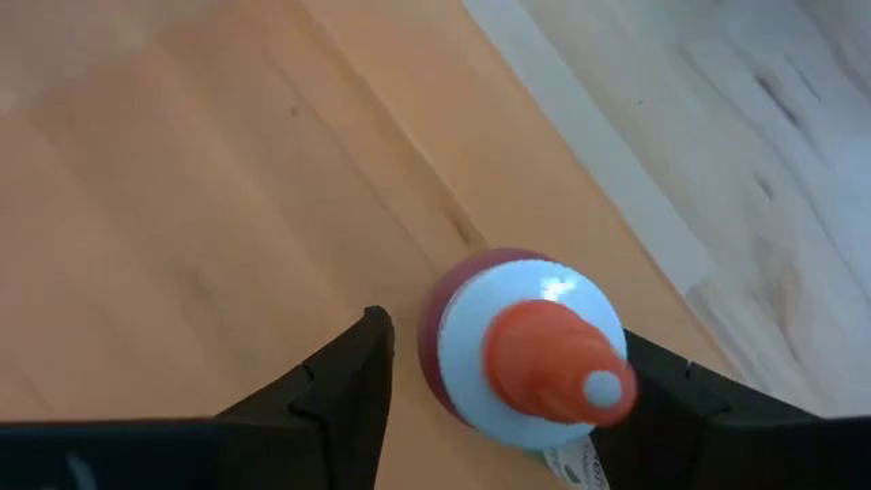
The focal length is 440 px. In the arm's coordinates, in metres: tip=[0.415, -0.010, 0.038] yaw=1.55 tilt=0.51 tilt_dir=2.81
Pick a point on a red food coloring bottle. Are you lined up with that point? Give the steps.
Red food coloring bottle: pixel (524, 347)
Spot straight below the gripper: (480, 323)
Gap right in the image ~ -0.005 m (measured in the arm's xy plane; from this camera angle, the point appears right of the landing spot)
Gap up in the image ~ -0.002 m
Image right, in the arm's axes = (cos(yaw), sin(yaw)) = (cos(1.55), sin(1.55)) = (0.021, 1.000)
Image up, in the arm's axes = (-sin(yaw), cos(yaw)) = (-1.000, 0.021)
Move = gap right * image right + gap up * image up = -0.005 * (0.021, 1.000) + (-0.002) * (-1.000, 0.021) = (0.002, -0.005) m
Goal = tip + move = (0.415, -0.010) + (0.002, -0.005) = (0.417, -0.015) m
Distance to move = sqrt(0.002**2 + (-0.005)**2) = 0.005 m
Lined up (within 0.02 m)? 0.005 < 0.02, so yes
